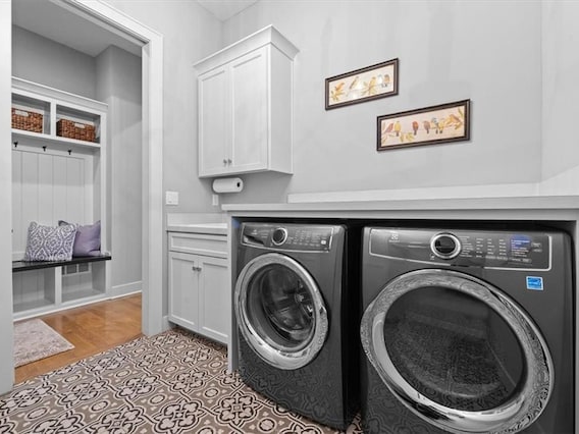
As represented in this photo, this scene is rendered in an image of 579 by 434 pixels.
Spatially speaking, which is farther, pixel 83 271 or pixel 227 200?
pixel 83 271

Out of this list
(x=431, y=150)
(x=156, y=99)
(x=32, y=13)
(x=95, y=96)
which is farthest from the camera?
(x=95, y=96)

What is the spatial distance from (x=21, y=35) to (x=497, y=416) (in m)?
4.71

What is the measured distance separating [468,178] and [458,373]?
1.12m

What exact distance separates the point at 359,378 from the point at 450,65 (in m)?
1.79

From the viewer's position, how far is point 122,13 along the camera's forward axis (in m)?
2.07

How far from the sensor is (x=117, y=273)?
3329 millimetres

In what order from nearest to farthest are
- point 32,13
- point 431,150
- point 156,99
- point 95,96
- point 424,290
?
point 424,290 < point 431,150 < point 156,99 < point 32,13 < point 95,96

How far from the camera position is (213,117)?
2.47 meters

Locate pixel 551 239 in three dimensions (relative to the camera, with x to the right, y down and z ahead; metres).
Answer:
(0.74, 0.06, 0.82)

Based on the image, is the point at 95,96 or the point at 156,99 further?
the point at 95,96

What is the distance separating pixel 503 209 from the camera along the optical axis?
90 centimetres

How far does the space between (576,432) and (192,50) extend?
10.5ft

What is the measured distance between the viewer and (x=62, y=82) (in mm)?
3244

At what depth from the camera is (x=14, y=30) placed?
2920 millimetres

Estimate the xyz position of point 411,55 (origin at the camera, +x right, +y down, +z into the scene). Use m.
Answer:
(0.77, -1.02, 1.84)

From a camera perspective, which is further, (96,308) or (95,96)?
(95,96)

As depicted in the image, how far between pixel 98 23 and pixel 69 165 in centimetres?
185

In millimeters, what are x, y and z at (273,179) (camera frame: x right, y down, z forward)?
(-137, -318, 2464)

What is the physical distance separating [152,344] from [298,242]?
1.50m

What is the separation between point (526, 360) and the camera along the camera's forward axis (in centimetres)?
85

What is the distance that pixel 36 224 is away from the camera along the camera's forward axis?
2.88 meters

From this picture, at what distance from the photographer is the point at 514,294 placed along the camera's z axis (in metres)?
0.84
